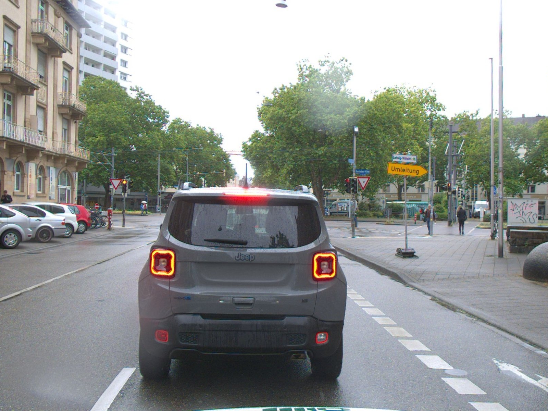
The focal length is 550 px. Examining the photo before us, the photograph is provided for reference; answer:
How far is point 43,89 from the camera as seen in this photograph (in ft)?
125

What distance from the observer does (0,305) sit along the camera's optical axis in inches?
336

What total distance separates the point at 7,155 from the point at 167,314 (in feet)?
104

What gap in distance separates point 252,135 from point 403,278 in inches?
2635

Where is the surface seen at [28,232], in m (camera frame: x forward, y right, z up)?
(19.64, -8.69, -0.90)

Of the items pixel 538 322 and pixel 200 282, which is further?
pixel 538 322

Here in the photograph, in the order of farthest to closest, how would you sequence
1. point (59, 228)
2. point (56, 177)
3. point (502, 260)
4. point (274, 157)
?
1. point (274, 157)
2. point (56, 177)
3. point (59, 228)
4. point (502, 260)

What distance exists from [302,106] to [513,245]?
56658mm

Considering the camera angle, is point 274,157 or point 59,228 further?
point 274,157

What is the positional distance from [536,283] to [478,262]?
3528 millimetres

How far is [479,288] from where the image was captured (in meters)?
10.5

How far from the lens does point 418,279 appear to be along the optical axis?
12.0 metres

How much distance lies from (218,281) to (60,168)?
4045 cm

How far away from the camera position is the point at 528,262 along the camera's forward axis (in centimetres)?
1165

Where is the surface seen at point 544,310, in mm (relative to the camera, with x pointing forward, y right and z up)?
(8283, 4051, -1505)

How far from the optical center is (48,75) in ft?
128

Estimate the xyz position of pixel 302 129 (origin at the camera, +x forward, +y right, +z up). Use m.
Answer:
(70.53, 3.63, 9.28)

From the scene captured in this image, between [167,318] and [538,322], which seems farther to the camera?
[538,322]

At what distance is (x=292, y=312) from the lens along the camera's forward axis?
14.2 ft

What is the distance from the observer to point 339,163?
77.3 m

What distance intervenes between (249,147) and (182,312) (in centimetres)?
7109

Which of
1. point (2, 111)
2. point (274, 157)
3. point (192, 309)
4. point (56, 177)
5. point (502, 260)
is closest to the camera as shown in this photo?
point (192, 309)

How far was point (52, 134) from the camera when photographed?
39839 mm
